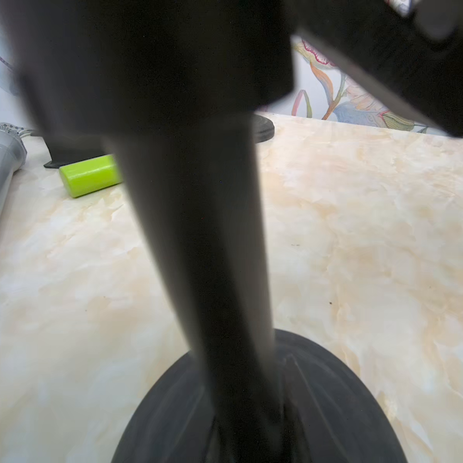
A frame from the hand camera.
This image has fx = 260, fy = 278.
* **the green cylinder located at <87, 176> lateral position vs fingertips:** 0.17m left.
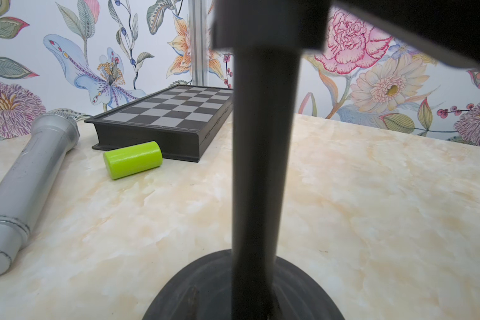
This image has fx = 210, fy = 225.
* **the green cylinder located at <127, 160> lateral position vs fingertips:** 0.12m left.
